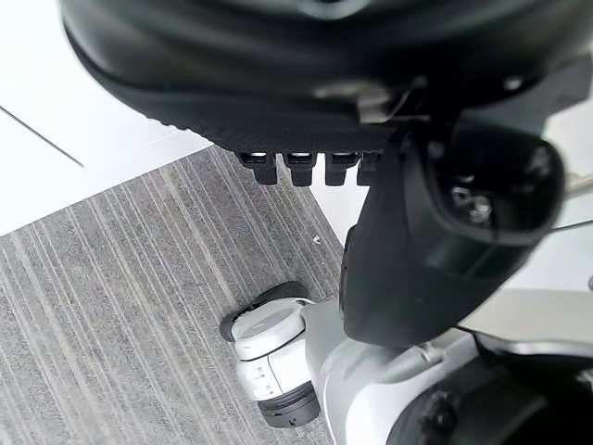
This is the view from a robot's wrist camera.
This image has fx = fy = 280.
Looking from the camera, how much further away is the spot at (x=171, y=374) than the spot at (x=397, y=311)?
[A] 0.52 meters
[B] 0.29 meters
Answer: [A]
How far from the camera would you say the spot at (x=198, y=126) is?
[A] 0.06 meters
[B] 0.11 meters
Answer: [A]
Which object, the spot at (x=241, y=333) or the spot at (x=184, y=163), has more distance to the camera?
[A] the spot at (x=241, y=333)
[B] the spot at (x=184, y=163)
Answer: [B]
Estimate how far from the lens the spot at (x=43, y=298) is.
[A] 0.28 meters
[B] 0.59 meters
Answer: [B]
Can you tell how far the spot at (x=277, y=256) is from the camera?
[A] 0.32 meters
[B] 0.66 meters
Answer: [B]
